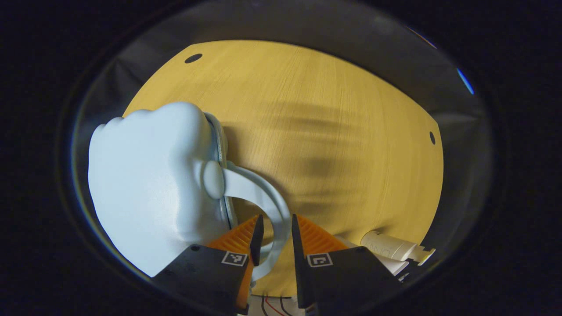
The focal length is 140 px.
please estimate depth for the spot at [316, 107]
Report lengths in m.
Around 0.226m.

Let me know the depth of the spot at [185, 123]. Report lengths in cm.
Around 8.7cm.

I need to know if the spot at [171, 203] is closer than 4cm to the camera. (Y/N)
N.

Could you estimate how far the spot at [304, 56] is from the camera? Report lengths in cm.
Around 25.1cm.

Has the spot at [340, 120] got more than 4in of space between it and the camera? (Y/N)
Y.

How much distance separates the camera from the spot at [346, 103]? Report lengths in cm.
Around 23.5cm.

